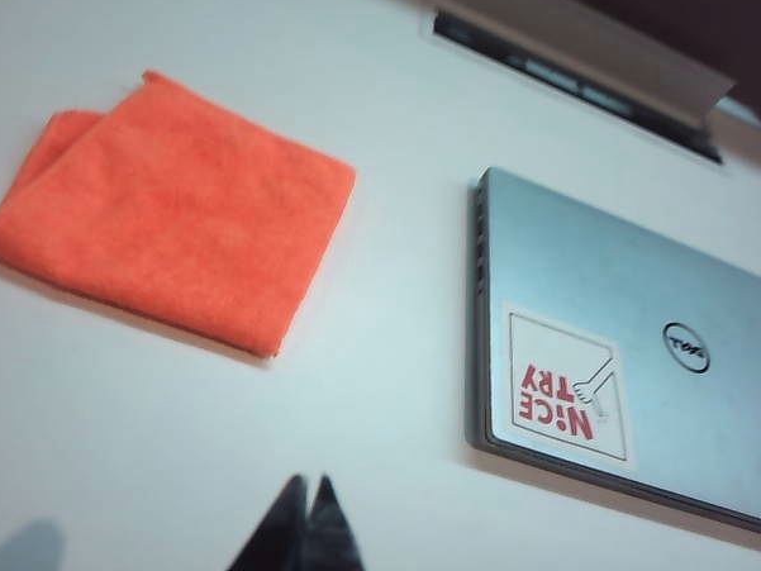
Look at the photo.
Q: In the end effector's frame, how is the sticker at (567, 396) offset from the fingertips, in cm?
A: 12.8 right, then 15.5 down, then 20.2 forward
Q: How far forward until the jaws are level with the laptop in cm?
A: 22.5
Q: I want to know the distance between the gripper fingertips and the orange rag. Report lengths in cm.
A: 25.9
